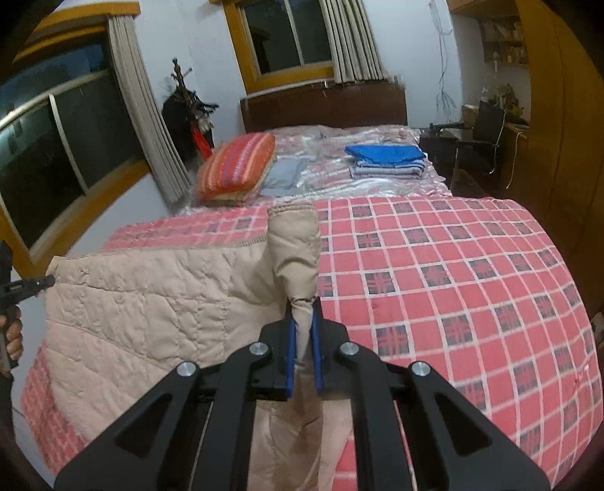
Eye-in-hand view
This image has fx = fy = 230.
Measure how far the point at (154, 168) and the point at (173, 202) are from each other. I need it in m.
approx. 0.37 meters
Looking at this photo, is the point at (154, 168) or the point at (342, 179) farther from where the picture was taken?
the point at (154, 168)
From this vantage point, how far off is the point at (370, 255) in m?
approx. 0.38 meters
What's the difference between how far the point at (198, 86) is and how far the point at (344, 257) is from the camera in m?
approx. 1.66 meters
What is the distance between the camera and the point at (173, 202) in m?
approx. 1.84 meters
